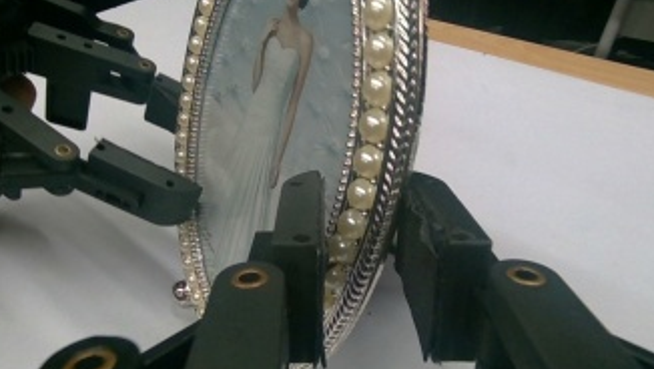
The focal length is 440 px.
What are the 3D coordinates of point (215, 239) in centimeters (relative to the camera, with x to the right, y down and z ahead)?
(-4.2, 2.1, 16.4)

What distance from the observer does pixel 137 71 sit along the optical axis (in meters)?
0.189

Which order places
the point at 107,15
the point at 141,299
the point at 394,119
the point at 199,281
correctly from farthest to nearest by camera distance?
the point at 107,15, the point at 141,299, the point at 199,281, the point at 394,119

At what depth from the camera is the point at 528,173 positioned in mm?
271

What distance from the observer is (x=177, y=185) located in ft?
0.525

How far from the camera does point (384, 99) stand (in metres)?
0.087

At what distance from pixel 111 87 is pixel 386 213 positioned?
159mm

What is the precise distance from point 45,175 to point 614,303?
24.3cm

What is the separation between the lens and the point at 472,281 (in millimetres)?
74

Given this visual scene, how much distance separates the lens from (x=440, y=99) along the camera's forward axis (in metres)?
0.339

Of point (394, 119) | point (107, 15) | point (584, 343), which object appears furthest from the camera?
point (107, 15)

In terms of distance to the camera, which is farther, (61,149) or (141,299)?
(141,299)

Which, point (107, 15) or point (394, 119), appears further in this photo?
point (107, 15)

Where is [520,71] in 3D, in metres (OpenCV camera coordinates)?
(0.165, -0.097, 0.371)

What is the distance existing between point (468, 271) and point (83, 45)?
18.5 cm

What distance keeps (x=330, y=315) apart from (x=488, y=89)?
0.988 feet

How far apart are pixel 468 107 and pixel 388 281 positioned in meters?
0.174

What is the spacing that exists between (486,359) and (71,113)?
205 mm

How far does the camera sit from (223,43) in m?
0.152

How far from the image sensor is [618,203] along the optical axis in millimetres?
251

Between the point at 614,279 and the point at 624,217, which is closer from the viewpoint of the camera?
the point at 614,279

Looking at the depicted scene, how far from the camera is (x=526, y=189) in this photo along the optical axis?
10.24 inches

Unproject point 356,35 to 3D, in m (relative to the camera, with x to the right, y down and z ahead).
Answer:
(0.006, -0.031, 0.089)
